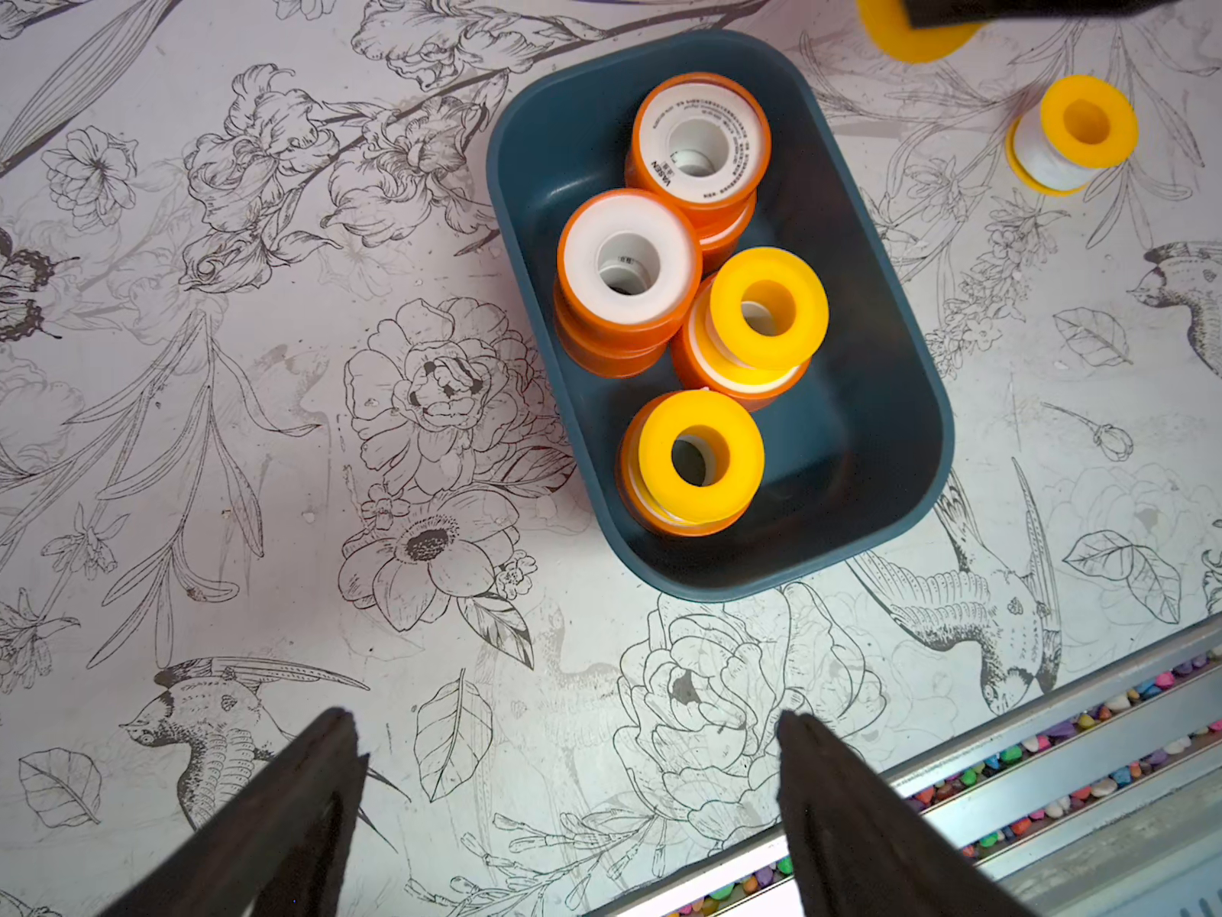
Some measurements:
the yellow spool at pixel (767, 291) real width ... 2 inches
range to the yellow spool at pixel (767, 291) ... 10 inches
